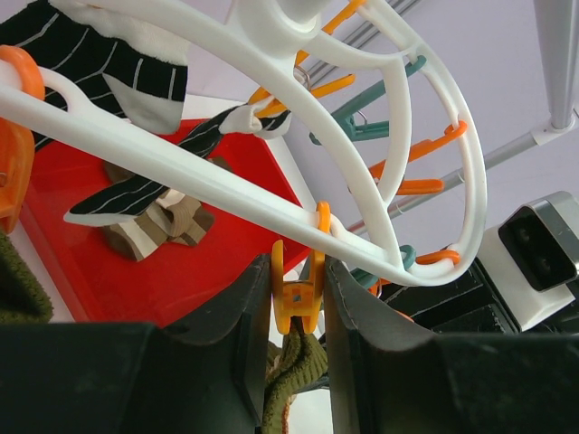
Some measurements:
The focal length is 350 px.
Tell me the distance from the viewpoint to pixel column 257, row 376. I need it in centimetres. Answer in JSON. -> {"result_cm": 9.7}
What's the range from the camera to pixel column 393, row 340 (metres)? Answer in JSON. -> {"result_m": 0.066}
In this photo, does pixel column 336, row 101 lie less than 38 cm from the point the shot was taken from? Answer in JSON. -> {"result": false}
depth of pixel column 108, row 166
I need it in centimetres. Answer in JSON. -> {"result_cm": 49.7}
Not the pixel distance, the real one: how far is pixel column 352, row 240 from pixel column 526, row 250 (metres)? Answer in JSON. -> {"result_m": 0.121}
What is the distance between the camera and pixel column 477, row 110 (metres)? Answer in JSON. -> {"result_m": 0.696}
